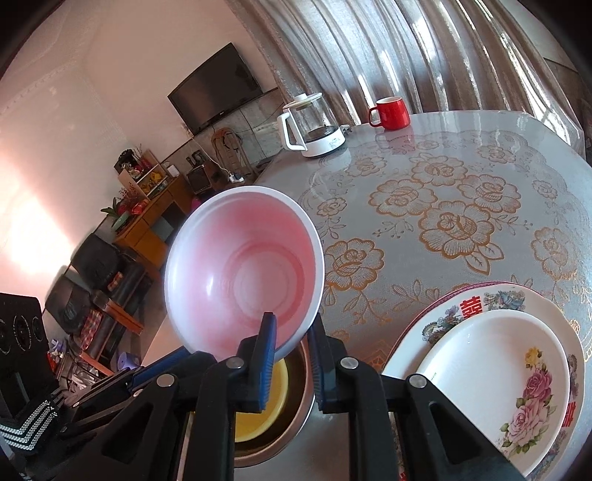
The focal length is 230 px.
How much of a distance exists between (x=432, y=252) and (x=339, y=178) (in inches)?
10.98

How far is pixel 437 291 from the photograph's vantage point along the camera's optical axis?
0.665 feet

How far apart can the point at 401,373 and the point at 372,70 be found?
70.45 inches

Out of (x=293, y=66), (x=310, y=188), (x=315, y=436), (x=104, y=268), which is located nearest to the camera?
(x=315, y=436)

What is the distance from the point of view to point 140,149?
2402mm

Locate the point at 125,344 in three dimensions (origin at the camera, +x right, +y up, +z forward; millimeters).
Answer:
(-1847, -961, 1906)

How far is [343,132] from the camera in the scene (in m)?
0.61

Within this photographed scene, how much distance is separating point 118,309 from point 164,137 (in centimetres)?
206.5

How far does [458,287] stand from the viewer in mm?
191

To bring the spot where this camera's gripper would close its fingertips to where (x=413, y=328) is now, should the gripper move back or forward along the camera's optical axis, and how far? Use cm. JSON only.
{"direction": "forward", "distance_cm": 2.4}

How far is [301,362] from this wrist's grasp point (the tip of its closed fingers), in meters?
0.08

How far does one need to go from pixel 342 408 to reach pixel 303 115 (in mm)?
611

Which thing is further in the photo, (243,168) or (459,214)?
(243,168)

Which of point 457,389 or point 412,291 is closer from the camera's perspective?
point 457,389

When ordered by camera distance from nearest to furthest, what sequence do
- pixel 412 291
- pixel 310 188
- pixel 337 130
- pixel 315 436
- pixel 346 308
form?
pixel 315 436, pixel 412 291, pixel 346 308, pixel 310 188, pixel 337 130

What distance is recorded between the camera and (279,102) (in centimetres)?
161.1

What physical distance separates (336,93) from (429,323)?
5.935 feet

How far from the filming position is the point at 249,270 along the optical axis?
176mm

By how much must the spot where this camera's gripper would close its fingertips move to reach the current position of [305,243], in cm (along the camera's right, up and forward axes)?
(0.7, 4.5, 0.2)

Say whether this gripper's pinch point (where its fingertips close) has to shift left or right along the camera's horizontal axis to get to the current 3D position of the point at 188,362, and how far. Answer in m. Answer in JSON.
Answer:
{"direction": "left", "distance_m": 0.057}

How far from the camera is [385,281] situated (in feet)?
0.80

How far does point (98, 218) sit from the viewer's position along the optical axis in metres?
2.04

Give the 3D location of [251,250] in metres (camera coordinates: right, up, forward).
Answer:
(-0.031, 0.006, 0.174)

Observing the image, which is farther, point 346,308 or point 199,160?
point 199,160

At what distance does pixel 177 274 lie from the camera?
152 mm

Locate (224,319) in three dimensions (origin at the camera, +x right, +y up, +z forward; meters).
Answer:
(-0.049, -0.045, 0.161)

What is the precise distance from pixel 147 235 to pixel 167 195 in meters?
0.57
